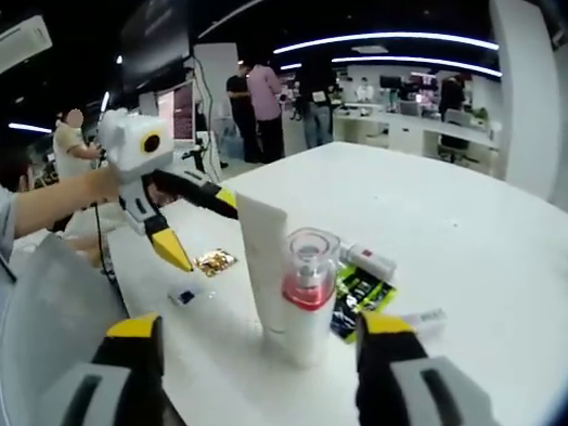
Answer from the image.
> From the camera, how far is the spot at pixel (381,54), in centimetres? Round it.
394 centimetres
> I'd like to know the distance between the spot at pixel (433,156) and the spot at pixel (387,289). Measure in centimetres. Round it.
269 centimetres
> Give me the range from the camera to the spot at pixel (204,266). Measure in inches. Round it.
15 inches
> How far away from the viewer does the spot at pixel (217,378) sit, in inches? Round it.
8 inches
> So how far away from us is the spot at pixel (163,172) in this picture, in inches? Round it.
10 inches
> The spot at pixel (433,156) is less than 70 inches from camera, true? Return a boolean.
False
